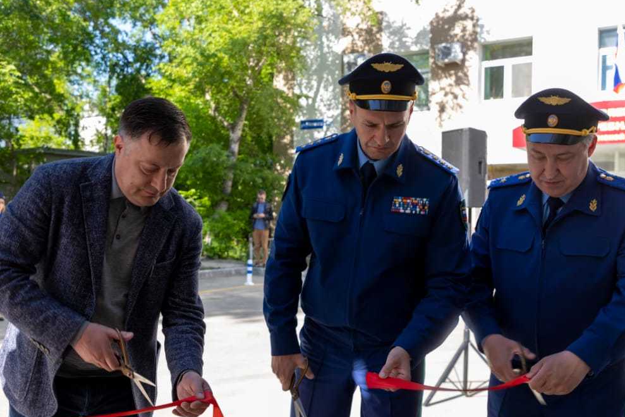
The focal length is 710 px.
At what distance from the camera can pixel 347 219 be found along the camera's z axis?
2.72 metres

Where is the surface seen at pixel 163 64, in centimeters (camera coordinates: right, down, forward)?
(-468, -450, 2239)

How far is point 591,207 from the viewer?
2.55 m

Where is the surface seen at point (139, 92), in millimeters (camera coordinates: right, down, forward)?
(-6510, -4360, 26892)

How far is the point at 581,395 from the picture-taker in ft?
8.12

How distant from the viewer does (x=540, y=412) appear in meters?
2.55

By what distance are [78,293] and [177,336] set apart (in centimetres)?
41

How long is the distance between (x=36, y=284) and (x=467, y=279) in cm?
153

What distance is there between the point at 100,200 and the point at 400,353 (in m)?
1.17

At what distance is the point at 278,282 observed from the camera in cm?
285

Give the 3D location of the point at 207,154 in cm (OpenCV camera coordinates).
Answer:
(-306, -156, 2077)

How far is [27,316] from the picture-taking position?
2172mm

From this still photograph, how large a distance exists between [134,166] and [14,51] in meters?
19.5

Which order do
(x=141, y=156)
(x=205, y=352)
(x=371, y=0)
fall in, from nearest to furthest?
(x=141, y=156) → (x=205, y=352) → (x=371, y=0)

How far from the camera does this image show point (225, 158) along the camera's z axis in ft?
69.3

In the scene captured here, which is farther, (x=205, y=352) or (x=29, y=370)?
(x=205, y=352)

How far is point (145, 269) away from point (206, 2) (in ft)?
62.2

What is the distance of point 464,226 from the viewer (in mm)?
2753

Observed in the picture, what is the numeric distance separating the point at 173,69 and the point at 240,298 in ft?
37.5

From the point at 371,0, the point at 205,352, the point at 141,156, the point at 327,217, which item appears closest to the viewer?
the point at 141,156

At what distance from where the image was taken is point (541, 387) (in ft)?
7.80

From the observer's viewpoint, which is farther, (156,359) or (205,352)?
(205,352)
